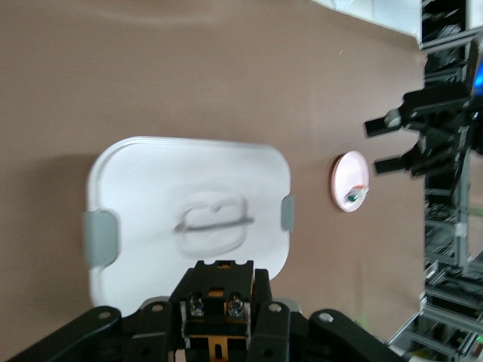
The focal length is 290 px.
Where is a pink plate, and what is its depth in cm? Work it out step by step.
Pixel: (350, 181)
Opposite edges: (350, 151), (350, 211)
Apparent span = 211 - 151 = 60 px
True span ≈ 18.5 cm
Depth = focal length · true span / apparent span = 290 · 18.5 / 60 = 89.4 cm
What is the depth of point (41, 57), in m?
0.41
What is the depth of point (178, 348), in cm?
12.0
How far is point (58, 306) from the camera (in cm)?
44.4
